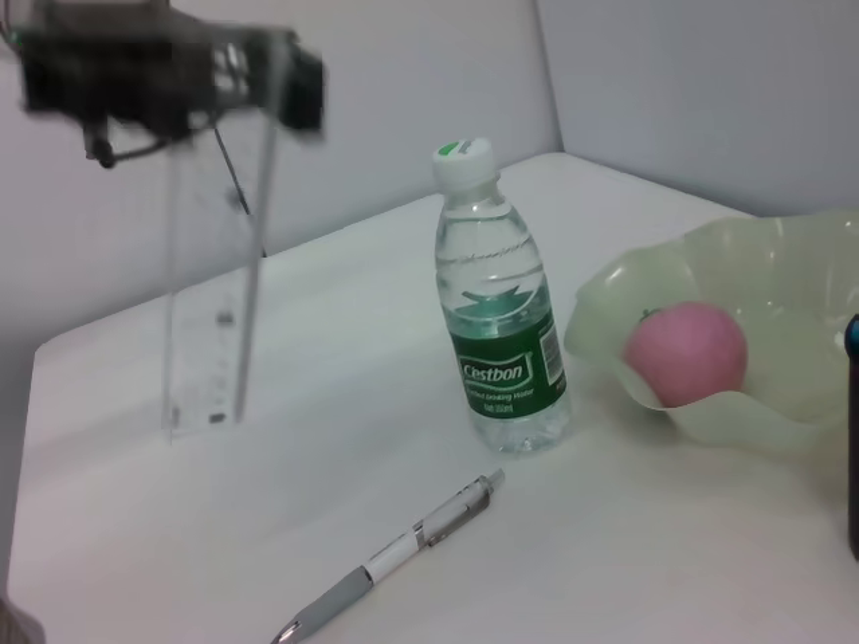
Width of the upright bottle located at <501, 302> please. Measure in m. roughly 0.059m
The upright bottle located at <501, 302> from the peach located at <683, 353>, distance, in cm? roughly 10.2cm
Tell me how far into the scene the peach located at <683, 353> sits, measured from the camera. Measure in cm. roughly 43.4cm
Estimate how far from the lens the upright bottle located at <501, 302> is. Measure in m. roughly 0.424m
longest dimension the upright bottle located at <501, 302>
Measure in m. roughly 0.178m
